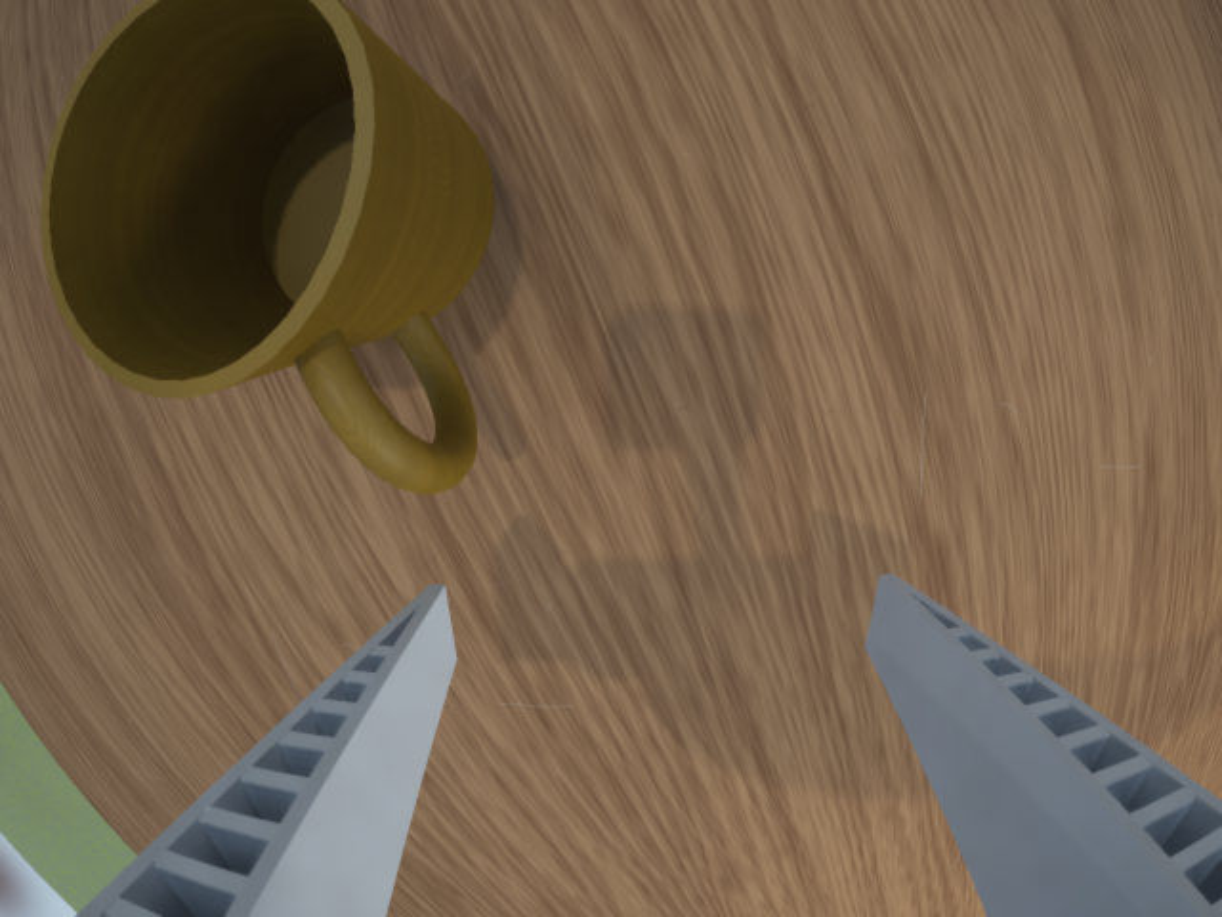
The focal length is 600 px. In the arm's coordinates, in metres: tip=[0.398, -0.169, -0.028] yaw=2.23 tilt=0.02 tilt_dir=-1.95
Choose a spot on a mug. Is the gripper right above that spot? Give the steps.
Mug: pixel (249, 207)
Spot straight below the gripper: (649, 499)
Offset right in the picture ≈ -0.112 m
Offset up in the picture ≈ 0.092 m
Picture right, in the arm's axes = (cos(yaw), sin(yaw)) = (cos(2.23), sin(2.23)) = (-0.612, 0.790)
Picture up, in the arm's axes = (-sin(yaw), cos(yaw)) = (-0.790, -0.612)
Move = offset right * picture right + offset up * picture up = -0.112 * (-0.612, 0.790) + 0.092 * (-0.790, -0.612) = (-0.004, -0.145) m
New position = tip + move = (0.398, -0.169) + (-0.004, -0.145) = (0.394, -0.314) m
Length of the move = sqrt((-0.004)^2 + (-0.145)^2) = 0.145 m
Lined up (within 0.02 m)? 0.145 >= 0.02, so no
